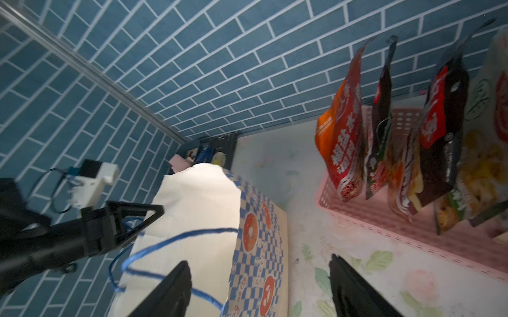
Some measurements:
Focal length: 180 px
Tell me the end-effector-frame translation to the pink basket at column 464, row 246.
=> 35.1 centimetres to the right, then 16.1 centimetres down, then 15.1 centimetres forward
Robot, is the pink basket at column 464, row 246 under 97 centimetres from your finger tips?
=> Yep
